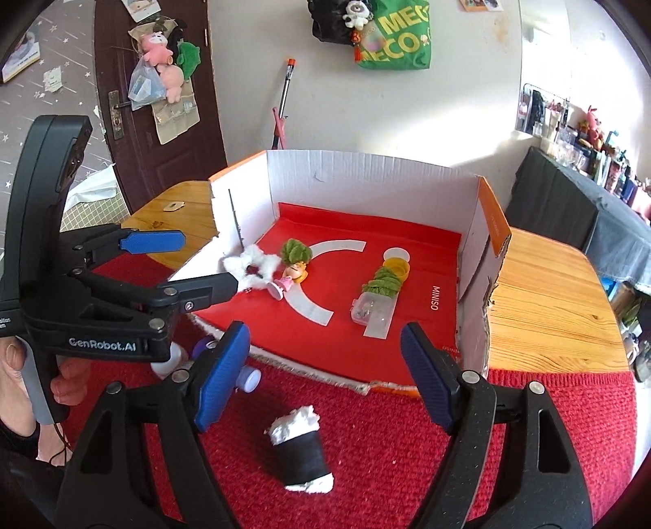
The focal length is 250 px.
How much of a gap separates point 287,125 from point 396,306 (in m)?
1.320

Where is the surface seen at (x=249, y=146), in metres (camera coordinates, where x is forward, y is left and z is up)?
(1.449, 0.484, 0.738)

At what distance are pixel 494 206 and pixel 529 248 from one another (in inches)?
8.89

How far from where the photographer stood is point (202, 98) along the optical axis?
1.172 metres

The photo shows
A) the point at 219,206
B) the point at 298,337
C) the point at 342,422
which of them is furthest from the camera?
the point at 219,206

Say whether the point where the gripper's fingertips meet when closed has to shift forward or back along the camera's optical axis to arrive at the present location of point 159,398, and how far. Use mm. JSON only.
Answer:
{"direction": "back", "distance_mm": 70}

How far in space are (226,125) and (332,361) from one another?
5.496 feet

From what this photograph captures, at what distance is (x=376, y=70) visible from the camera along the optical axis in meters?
0.911

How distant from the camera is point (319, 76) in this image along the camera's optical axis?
3.336ft

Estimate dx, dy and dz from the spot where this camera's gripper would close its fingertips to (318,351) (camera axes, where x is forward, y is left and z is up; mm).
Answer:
(74, 6, -40)

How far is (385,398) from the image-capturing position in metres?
0.171

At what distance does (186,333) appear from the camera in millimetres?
222

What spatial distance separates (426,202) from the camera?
278 millimetres

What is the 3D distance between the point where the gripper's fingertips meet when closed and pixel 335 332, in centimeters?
9.4

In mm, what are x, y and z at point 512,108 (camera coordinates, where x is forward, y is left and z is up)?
(760, -884, 715)

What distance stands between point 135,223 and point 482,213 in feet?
2.003

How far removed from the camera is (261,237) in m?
0.343

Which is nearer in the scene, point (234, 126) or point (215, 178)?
point (215, 178)

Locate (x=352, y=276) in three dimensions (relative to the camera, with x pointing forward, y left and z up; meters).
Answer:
(0.275, -0.031, -0.017)

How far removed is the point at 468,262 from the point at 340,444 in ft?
0.726

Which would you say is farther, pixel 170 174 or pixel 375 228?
pixel 170 174

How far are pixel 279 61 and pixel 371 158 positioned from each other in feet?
4.047

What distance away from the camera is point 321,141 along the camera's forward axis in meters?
1.241

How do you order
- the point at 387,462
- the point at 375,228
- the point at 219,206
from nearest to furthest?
1. the point at 387,462
2. the point at 219,206
3. the point at 375,228

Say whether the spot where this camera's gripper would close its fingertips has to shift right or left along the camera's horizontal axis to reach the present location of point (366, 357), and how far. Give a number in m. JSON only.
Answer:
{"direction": "right", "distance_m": 0.034}

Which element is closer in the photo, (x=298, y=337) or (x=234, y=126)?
(x=298, y=337)

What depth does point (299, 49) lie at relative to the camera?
942 mm
